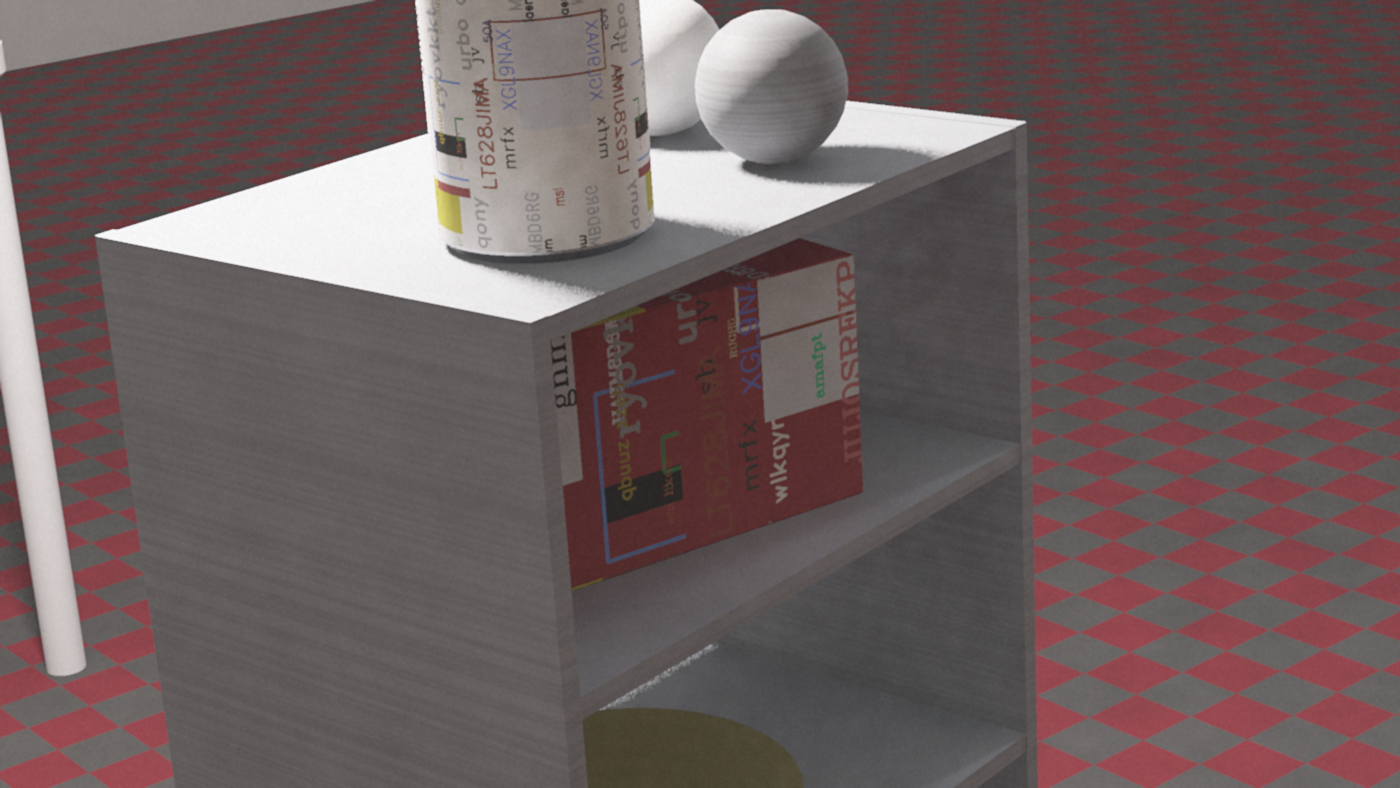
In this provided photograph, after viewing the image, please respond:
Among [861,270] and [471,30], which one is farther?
[861,270]

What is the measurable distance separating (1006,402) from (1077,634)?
2.594 feet

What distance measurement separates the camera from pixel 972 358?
1.01 m

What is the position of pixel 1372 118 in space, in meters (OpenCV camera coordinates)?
(0.840, -0.344, 3.126)

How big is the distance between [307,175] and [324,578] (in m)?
0.18

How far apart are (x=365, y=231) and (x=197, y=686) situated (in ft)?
0.62

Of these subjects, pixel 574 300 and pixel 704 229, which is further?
pixel 704 229

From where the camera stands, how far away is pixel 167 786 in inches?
64.28

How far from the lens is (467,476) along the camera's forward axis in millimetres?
805

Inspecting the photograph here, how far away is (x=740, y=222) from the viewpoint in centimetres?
86.1

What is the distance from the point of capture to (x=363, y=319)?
81.5cm

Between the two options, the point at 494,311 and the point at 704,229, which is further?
the point at 704,229

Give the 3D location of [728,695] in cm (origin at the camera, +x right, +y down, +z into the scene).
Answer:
(1.3, 13.3, 110.4)

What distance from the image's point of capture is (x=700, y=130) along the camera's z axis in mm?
993

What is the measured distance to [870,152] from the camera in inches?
37.12

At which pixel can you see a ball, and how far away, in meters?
(771, 87), 0.900 meters

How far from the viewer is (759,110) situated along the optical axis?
903mm

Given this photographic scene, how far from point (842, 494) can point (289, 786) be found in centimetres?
23.5
